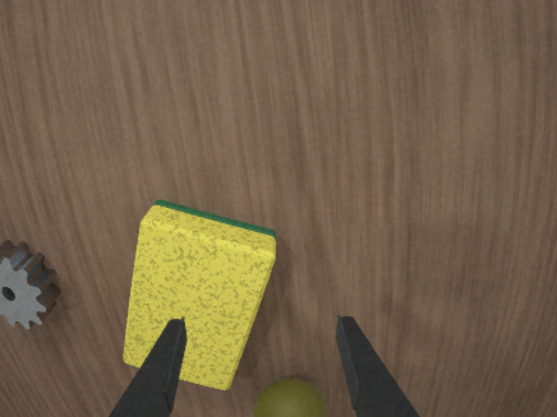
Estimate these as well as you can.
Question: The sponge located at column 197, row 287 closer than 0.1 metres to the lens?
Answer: nope

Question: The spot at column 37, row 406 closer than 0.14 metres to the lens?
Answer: nope

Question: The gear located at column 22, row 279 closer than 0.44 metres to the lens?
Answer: yep

